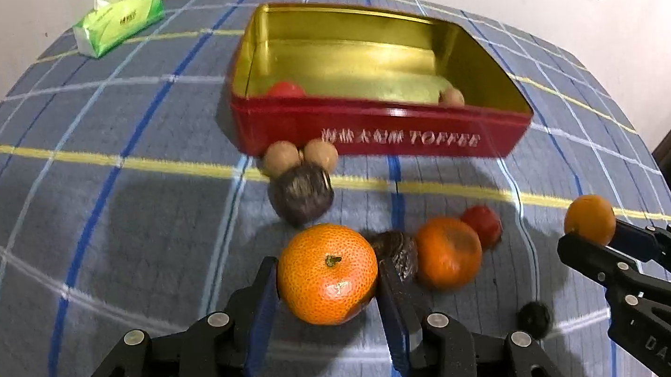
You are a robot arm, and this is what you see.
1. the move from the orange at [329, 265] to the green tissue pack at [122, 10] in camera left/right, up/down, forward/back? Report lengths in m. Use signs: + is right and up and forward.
[-0.290, 0.281, 0.173]
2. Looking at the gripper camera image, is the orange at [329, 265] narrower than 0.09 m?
Yes
